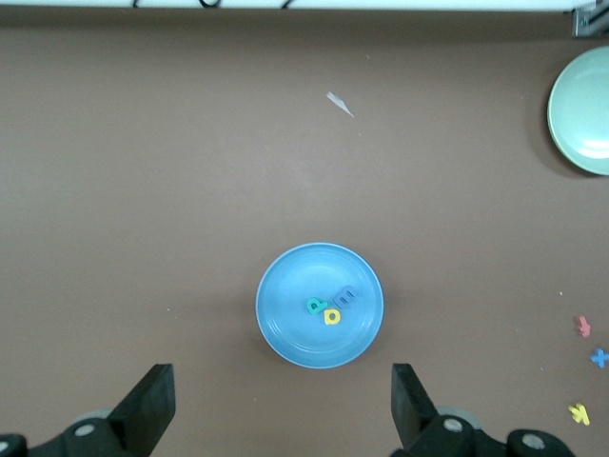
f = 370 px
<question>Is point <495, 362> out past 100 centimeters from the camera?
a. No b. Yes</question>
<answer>a</answer>
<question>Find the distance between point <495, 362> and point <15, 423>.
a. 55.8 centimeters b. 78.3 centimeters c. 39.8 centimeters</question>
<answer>b</answer>
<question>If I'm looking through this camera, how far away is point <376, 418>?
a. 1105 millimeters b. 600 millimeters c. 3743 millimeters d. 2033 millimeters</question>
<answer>b</answer>
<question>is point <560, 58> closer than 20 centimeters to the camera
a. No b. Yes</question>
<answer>a</answer>
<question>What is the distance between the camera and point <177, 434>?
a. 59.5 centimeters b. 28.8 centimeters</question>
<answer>a</answer>
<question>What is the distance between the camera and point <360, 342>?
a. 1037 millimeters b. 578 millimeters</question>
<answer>b</answer>
